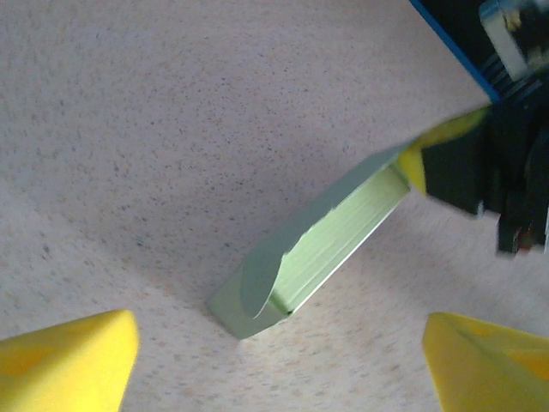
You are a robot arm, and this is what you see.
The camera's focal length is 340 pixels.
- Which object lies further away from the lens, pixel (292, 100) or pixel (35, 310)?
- Pixel (292, 100)
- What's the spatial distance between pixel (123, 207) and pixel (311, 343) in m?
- 0.195 meters
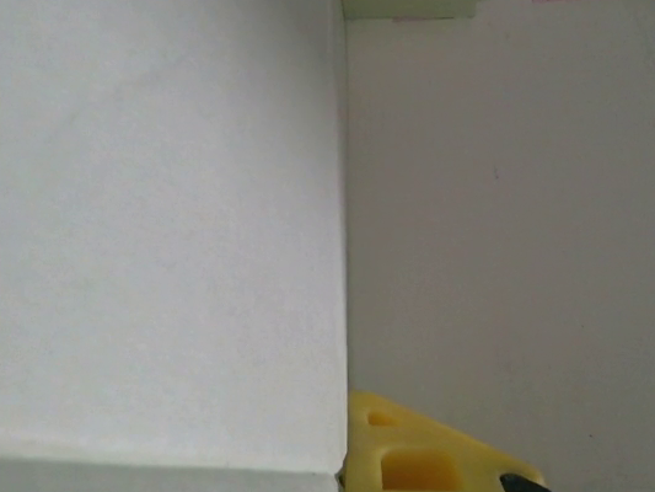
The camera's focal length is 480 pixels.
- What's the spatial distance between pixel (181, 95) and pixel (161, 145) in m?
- 0.010 meters
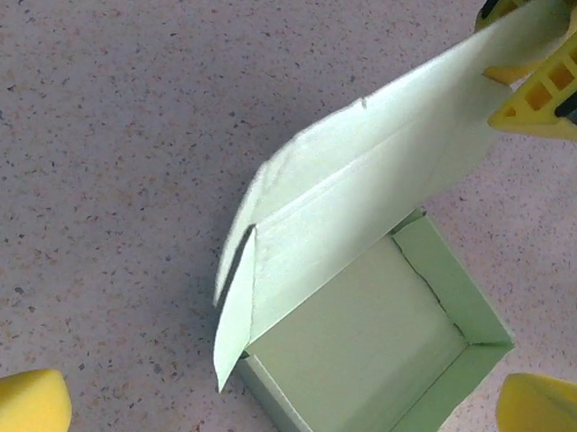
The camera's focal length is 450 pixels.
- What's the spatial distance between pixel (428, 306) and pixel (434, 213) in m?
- 0.073 meters
